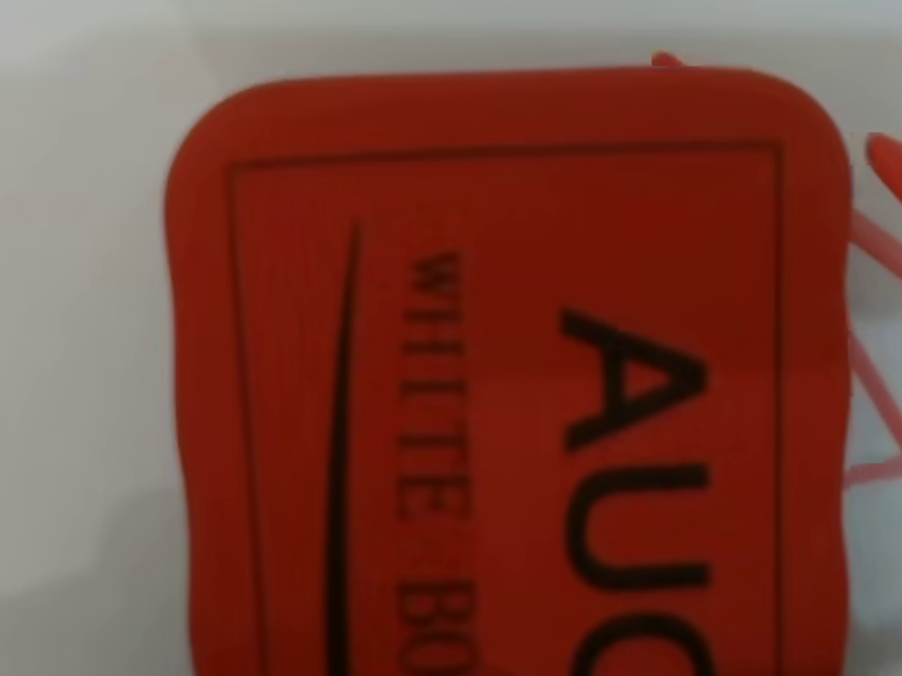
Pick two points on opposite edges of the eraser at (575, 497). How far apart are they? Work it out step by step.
True size ≈ 5.1 cm
Edges: (187, 497), (840, 497)
Apparent size = 840 − 187 = 653 px
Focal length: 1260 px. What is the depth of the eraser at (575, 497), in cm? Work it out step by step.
Depth = focal length × true size / apparent size = 1260 × 5.1 / 653 = 9.8 cm
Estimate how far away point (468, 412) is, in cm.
9.4
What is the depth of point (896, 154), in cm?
12.8
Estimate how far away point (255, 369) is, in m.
0.09
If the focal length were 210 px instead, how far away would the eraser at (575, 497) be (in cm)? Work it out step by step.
Depth = focal length × true size / apparent size = 210 × 5.1 / 653 = 1.6 cm
